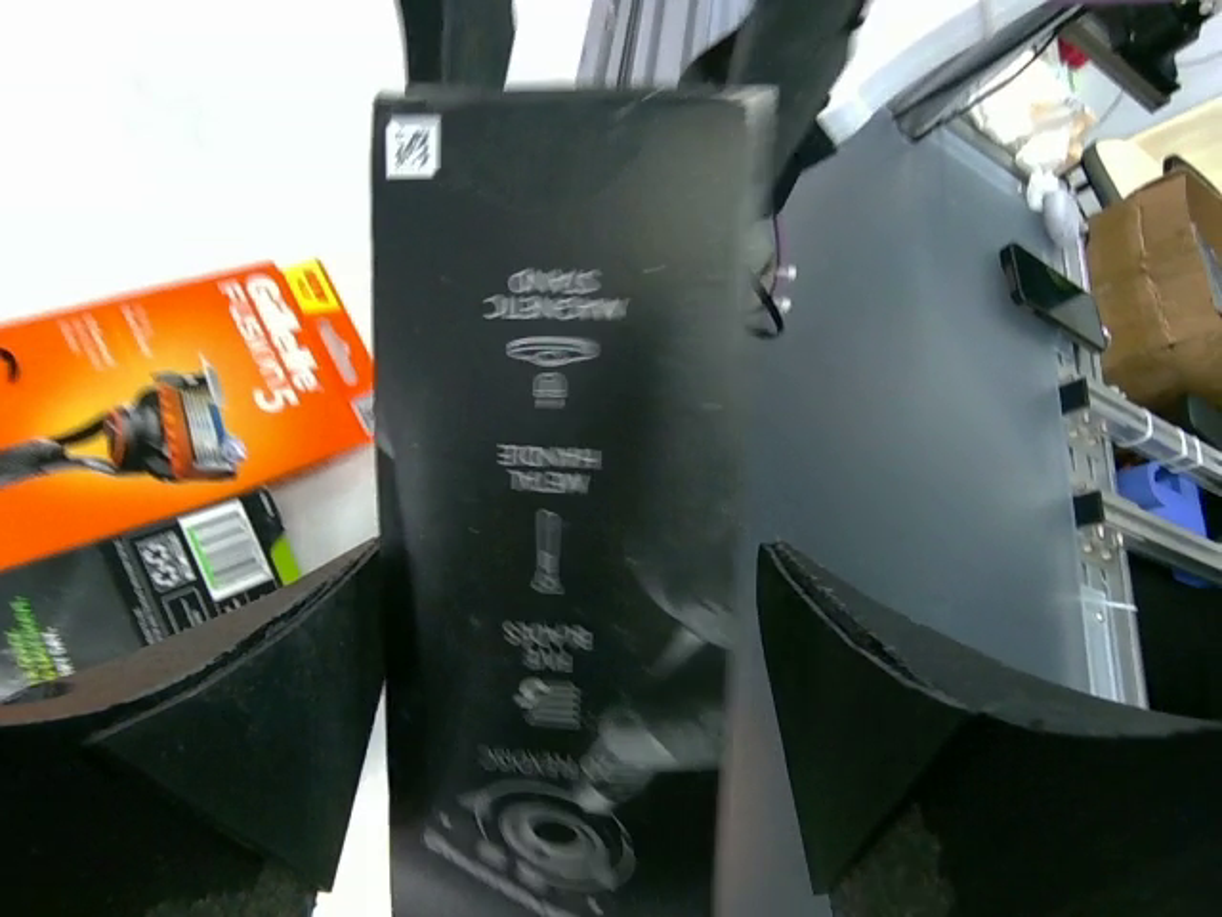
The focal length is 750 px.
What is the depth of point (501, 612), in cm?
10.5
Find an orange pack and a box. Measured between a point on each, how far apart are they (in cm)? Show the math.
Orange pack: pixel (172, 400), depth ≈ 32.0 cm
Box: pixel (562, 295), depth ≈ 9.8 cm
Gap across the image ≈ 18.1 cm
Depth gap = 32.0 - 9.8 = 22.2 cm
Straight-line distance = √(gap across the image² + depth gap²) = √(18.1² + 22.2²) = 28.6 cm
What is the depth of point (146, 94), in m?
0.376
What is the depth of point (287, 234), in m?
0.392
